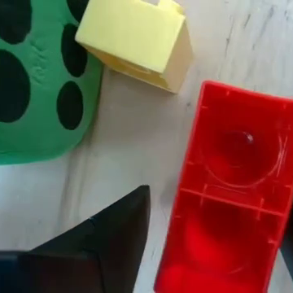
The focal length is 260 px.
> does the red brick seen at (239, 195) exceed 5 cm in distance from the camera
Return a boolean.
true
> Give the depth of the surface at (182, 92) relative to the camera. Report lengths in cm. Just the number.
11.0
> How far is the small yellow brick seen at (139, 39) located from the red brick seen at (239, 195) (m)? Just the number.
0.058
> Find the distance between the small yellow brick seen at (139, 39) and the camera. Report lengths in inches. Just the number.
3.2
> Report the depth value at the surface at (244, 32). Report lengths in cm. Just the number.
10.3
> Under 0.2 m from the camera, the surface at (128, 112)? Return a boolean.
true
